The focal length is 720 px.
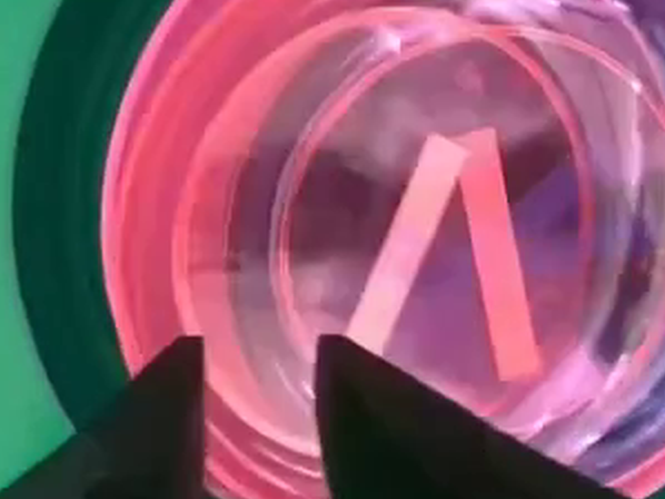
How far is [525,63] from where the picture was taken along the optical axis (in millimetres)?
223

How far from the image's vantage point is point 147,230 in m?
0.205

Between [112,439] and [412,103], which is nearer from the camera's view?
[112,439]

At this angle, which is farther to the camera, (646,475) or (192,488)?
(646,475)

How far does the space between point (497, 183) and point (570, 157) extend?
2.2 centimetres

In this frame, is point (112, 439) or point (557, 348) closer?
point (112, 439)

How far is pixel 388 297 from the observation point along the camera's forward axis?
230 mm

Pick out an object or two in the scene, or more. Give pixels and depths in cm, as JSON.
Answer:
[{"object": "hot pink plate", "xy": [152, 181], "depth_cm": 20.2}, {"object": "large dark plate", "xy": [58, 181], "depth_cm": 20.4}]

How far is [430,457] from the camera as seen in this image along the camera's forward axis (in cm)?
7.1

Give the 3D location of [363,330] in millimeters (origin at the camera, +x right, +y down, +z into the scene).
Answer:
(8, 25, 229)

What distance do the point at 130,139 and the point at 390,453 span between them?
14.4 centimetres

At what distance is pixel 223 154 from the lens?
209mm

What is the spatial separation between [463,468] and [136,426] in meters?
0.032

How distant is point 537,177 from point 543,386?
0.214ft

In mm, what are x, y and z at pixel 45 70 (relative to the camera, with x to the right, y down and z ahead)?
(-83, -52, 198)

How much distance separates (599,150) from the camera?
23.1 cm

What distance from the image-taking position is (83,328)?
213 millimetres

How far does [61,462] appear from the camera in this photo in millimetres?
64
